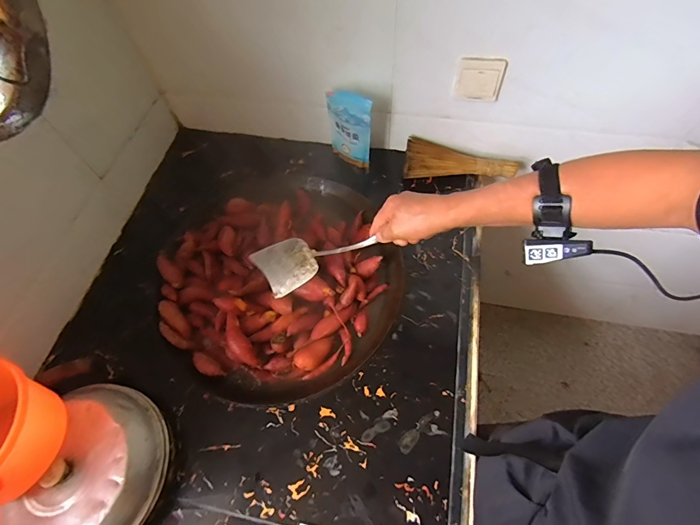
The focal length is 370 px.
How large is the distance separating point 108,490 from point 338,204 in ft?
2.192

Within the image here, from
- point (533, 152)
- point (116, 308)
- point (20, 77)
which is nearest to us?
point (20, 77)

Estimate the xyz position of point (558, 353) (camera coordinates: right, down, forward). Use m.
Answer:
(0.783, 0.343, 1.392)

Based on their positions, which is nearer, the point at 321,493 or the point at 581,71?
the point at 321,493

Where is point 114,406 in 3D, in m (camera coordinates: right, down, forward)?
(-0.372, 0.228, 0.586)

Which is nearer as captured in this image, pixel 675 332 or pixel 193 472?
pixel 193 472

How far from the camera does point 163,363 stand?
690 mm

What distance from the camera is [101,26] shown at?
76.7 cm

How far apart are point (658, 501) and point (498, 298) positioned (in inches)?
52.96

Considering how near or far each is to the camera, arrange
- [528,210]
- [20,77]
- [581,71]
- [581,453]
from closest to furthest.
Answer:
[581,453]
[528,210]
[20,77]
[581,71]

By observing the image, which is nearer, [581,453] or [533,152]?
[581,453]

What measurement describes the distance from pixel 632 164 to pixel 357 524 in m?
0.580

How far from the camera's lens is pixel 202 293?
2.514ft

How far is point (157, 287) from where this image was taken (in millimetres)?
756

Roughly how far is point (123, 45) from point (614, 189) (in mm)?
959

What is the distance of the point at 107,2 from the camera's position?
73.9 cm

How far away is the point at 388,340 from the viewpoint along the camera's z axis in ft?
2.257

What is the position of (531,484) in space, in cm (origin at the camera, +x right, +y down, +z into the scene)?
(19.2, 23.6, 39.3)

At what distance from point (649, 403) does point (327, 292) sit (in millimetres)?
1319

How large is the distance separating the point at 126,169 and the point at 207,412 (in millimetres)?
557

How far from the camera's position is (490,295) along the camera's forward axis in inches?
59.34

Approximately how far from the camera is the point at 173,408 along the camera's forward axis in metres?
0.650

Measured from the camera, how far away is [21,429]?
499mm
